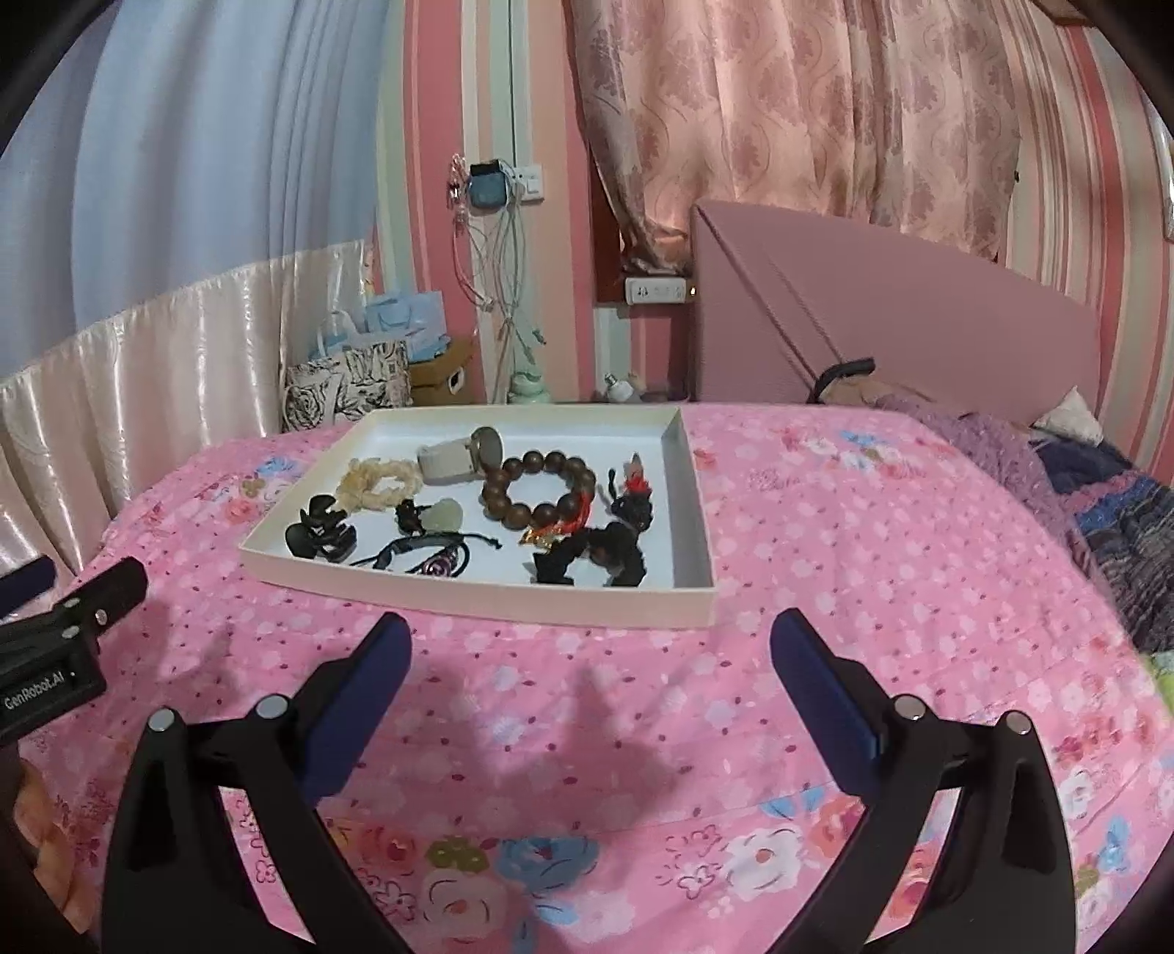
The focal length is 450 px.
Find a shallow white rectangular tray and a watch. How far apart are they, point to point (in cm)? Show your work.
Shallow white rectangular tray: pixel (674, 597), depth ≈ 22.9 cm
Watch: pixel (450, 461), depth ≈ 36.1 cm
Difference in the image plane ≈ 17.6 cm
Depth difference = 36.1 − 22.9 = 13.2 cm
Total distance = √(difference in the image plane² + depth difference²) = √(17.6² + 13.2²) = 22.0 cm
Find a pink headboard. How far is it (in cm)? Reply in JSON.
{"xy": [952, 326], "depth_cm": 91.4}
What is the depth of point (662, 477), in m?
0.38
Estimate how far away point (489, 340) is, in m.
1.07
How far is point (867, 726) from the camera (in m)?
0.06
